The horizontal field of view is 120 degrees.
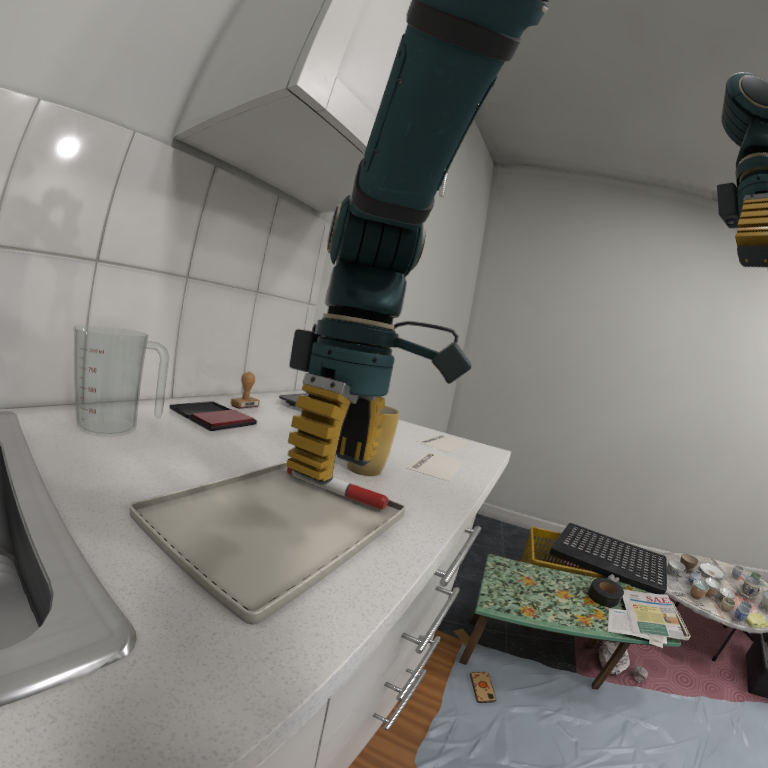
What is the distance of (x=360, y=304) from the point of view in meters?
0.27

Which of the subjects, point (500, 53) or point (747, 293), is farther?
point (747, 293)

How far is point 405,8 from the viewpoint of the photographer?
0.50 m

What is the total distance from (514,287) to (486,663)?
2216 mm

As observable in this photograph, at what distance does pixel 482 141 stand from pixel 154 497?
2637mm

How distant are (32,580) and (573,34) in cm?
215.9

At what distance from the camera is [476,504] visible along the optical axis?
0.48 metres

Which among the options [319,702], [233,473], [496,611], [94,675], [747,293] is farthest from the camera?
[747,293]

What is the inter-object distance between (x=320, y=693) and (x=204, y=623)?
0.09m

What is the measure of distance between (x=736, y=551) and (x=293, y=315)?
125.48 inches

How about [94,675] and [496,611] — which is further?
[496,611]

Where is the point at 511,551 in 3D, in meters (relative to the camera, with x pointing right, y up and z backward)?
(0.783, -1.029, -2.007)

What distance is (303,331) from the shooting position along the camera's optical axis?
1.028ft

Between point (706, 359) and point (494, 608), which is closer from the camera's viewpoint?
point (494, 608)

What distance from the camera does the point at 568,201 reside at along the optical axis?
2144mm

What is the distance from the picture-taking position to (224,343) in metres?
0.78

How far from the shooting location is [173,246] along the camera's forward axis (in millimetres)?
600

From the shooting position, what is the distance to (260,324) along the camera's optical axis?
867 mm

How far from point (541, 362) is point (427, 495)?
2.10m

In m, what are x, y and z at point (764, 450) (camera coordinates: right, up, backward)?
(2.617, -0.457, -1.522)

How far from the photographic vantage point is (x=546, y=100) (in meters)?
1.45

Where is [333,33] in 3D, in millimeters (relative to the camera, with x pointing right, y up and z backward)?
(-78, 538, -378)

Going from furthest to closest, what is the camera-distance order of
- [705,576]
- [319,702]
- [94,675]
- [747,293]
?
[747,293] → [705,576] → [319,702] → [94,675]
